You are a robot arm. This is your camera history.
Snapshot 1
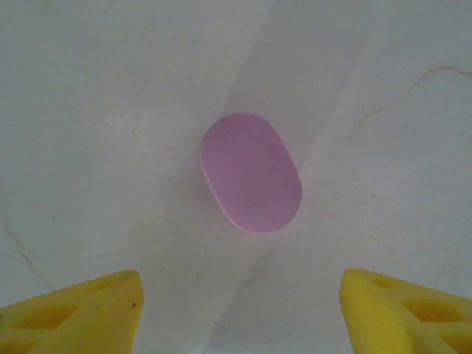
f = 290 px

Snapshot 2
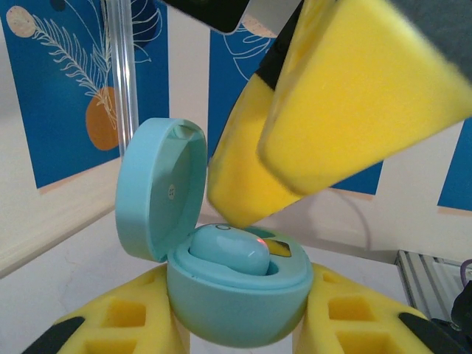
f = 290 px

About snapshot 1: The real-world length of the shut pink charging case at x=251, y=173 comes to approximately 5.9 centimeters.
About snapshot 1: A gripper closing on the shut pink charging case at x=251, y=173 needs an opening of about 4.1 centimeters.
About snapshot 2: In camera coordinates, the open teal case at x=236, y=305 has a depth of 6.4 centimeters.
